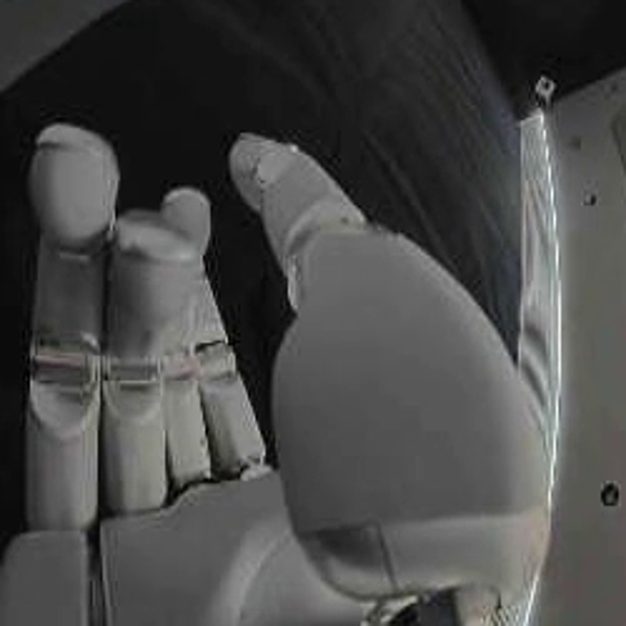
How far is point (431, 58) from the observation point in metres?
1.425

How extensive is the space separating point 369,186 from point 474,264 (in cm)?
68.4

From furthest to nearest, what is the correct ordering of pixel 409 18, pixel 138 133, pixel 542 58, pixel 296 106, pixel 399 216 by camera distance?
1. pixel 542 58
2. pixel 409 18
3. pixel 399 216
4. pixel 296 106
5. pixel 138 133

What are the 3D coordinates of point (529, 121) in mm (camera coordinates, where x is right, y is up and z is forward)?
(1967, 1304, 2497)

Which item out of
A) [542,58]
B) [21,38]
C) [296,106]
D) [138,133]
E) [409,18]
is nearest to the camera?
[21,38]

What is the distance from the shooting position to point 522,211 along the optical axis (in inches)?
79.58

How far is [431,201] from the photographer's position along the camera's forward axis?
3.845 feet

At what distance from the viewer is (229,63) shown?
66.0cm

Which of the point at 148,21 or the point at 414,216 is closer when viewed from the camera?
the point at 148,21

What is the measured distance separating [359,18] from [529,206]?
5.356ft

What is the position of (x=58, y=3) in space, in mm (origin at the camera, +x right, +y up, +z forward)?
(-205, 204, 178)

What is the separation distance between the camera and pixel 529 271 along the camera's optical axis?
5.767 feet

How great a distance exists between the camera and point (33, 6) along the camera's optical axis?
0.506 ft

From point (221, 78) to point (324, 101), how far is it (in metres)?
0.319

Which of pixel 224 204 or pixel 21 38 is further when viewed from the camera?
pixel 224 204

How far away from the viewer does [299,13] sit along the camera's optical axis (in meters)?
0.841

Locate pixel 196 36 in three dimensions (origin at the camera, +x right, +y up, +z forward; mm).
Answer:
(-245, 485, 608)

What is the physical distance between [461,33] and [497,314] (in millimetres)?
1601

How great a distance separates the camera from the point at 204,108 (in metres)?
0.609

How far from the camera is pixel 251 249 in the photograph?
0.650m

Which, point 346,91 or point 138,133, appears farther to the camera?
point 346,91

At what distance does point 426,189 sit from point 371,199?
0.353 meters

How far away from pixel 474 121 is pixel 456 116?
0.271 m
